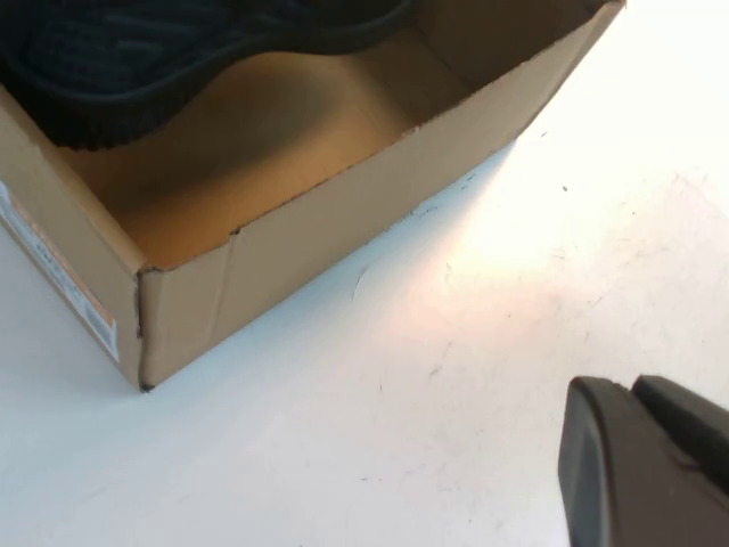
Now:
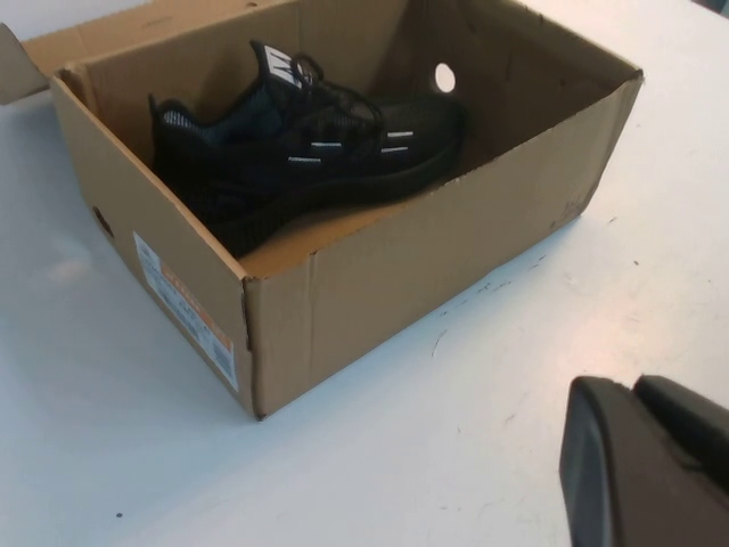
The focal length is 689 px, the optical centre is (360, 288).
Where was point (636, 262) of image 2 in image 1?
[565, 188]
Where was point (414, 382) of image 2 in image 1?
[330, 334]
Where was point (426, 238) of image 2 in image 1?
[364, 188]
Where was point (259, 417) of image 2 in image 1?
[145, 388]
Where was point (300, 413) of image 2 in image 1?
[197, 376]
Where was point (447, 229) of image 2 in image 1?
[388, 175]
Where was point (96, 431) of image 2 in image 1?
out of view
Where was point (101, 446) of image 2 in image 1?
out of view
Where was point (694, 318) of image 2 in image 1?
[618, 255]
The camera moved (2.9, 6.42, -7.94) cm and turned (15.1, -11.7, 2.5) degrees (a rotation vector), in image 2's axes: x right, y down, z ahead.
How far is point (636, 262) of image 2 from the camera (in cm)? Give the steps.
Match in image 1: (565, 188)
Lens distortion: small
With the camera's turn undone = (565, 188) rotated by (-15.1, 11.7, -2.5) degrees = (729, 358)
Disparity in y = 358 − 262 = 96 px
Pixels from centre = 358 − 288 = 70 px
Depth = (focal length × move down − pixels from centre × move ahead) / disparity = (689 × 6.42 − 70 × (-7.94)) / 96 = (4423.38 − (-555.8)) / 96 = 4979.18 / 96 = 51.9 cm
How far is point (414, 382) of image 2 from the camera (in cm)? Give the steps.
Match in image 1: (330, 334)
Lens distortion: small
With the camera's turn undone = (330, 334) rotated by (-15.1, 11.7, -2.5) degrees = (481, 525)
Disparity in y = 525 − 382 = 143 px
Pixels from centre = 525 − 288 = 237 px
Depth = (focal length × move down − pixels from centre × move ahead) / disparity = (689 × 6.42 − 237 × (-7.94)) / 143 = (4423.38 − (-1881.78)) / 143 = 6305.16 / 143 = 44.1 cm
